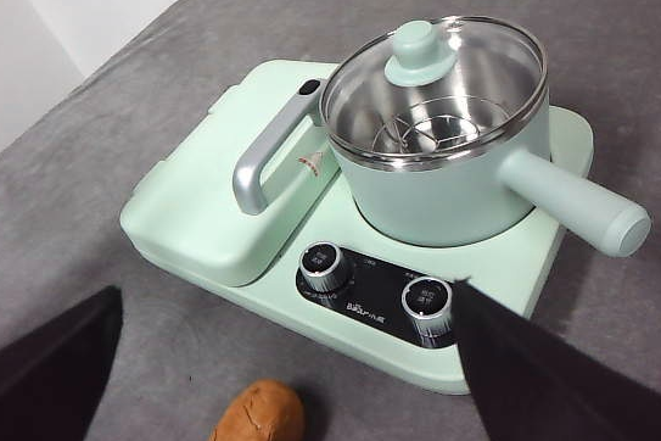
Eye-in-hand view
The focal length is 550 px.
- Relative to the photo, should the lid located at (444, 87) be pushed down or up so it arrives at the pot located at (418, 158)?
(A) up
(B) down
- (B)
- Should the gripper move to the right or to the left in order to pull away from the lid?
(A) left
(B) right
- (A)
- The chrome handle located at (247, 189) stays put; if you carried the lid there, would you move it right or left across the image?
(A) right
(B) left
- (B)
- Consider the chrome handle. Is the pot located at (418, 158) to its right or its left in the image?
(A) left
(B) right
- (B)
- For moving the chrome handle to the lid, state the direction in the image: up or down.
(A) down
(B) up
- (B)
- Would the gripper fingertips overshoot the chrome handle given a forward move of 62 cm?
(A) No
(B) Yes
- (B)
